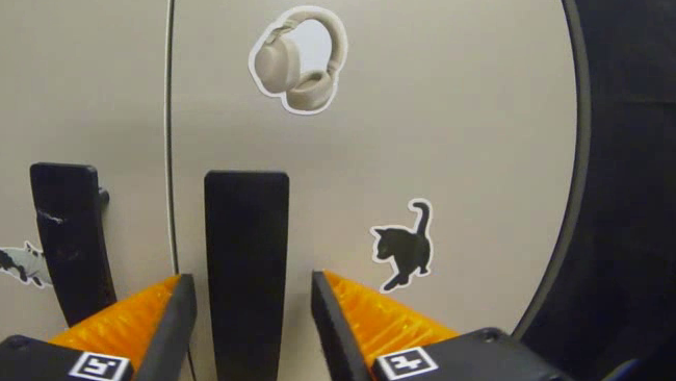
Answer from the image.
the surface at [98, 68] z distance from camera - 5 in.
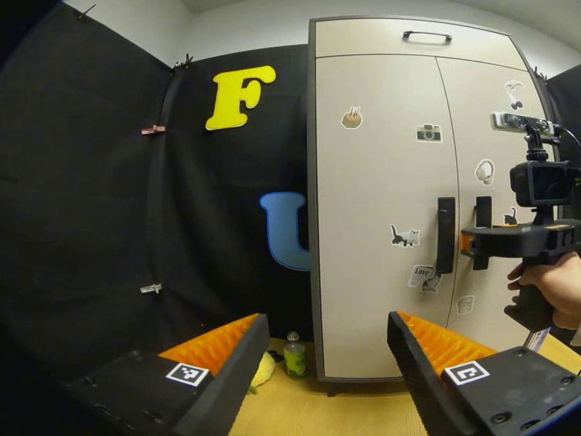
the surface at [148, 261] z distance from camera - 34 in.
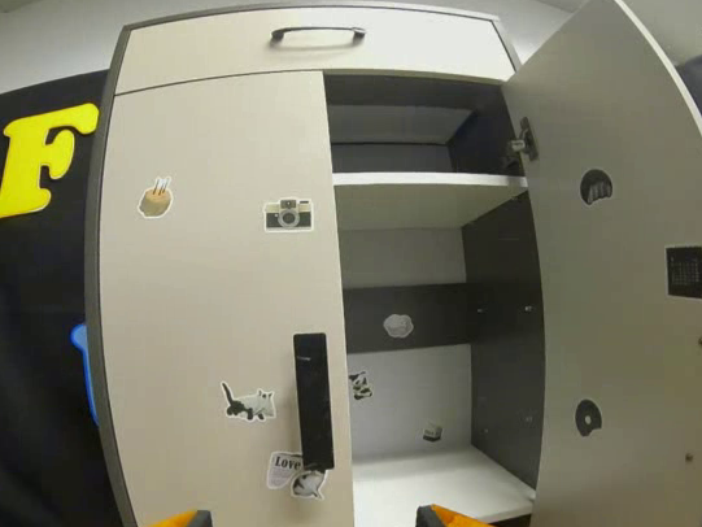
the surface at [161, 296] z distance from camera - 15 in.
